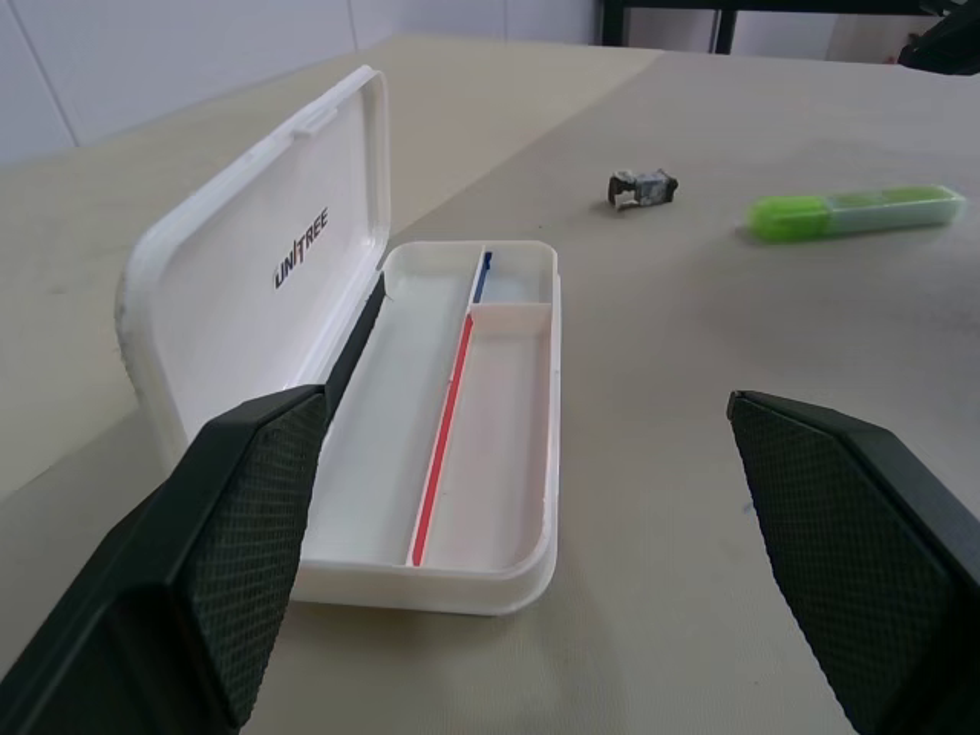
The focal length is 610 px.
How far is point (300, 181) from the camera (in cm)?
19.8
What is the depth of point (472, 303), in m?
0.270
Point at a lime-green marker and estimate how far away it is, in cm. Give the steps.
Position in the image: (859, 210)
Edge pixels: (746, 222), (962, 206)
Size in pixels = √((962 − 746)² + (222 − 206)²) = 217 px
Real size ≈ 12.2 cm
Distance from the camera = focal length × real size / size in pixels = 610 × 12.2 / 217 = 34.3 cm
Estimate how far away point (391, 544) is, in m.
0.176
